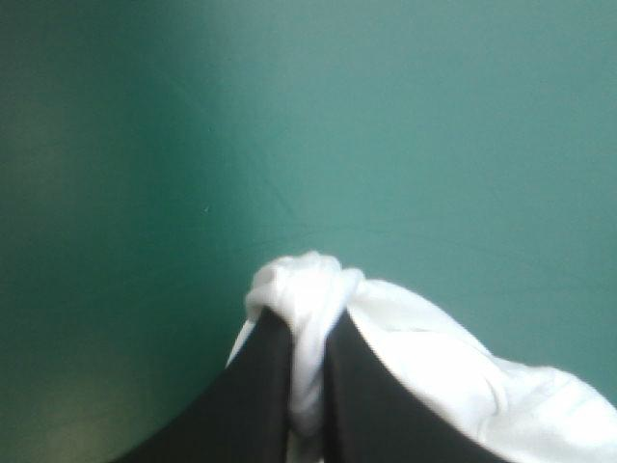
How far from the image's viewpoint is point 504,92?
278 millimetres

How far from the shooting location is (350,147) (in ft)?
0.878

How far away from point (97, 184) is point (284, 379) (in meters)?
0.210

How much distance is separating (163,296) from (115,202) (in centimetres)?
5.8

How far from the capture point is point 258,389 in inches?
3.04

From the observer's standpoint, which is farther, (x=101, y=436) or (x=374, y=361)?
(x=101, y=436)

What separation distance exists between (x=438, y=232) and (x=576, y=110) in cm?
11.0

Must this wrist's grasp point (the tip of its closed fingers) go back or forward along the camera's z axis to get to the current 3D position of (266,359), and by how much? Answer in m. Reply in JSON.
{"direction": "back", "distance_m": 0.033}

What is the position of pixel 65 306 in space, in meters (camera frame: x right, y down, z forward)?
(-0.121, 0.050, 0.243)

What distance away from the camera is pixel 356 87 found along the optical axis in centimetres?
27.7

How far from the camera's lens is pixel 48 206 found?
256mm

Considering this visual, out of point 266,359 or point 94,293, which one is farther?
point 94,293

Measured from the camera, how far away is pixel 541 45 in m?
0.286

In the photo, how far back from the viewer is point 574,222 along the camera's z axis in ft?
0.847

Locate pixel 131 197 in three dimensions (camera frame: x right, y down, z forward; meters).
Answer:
(-0.094, -0.006, 0.258)

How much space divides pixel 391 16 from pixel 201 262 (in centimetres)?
18.4

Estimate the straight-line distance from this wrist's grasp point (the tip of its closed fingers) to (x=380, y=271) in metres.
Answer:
0.135

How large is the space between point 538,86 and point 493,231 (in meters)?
0.093

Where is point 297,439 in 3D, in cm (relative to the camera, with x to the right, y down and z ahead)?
(-0.2, 5.0, 10.4)

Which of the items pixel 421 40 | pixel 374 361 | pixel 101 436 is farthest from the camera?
pixel 421 40

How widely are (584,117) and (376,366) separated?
0.827 feet

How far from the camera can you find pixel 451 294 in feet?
0.812

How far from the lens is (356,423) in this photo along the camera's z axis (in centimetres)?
6.7

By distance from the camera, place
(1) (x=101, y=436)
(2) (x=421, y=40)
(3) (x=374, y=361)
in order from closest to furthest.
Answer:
(3) (x=374, y=361) → (1) (x=101, y=436) → (2) (x=421, y=40)

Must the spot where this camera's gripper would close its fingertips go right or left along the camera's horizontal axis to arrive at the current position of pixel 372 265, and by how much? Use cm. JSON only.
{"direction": "right", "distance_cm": 3.4}

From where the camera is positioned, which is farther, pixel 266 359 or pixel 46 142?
pixel 46 142

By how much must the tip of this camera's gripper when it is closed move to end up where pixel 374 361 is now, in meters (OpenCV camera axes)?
(0.011, -0.004, -0.033)
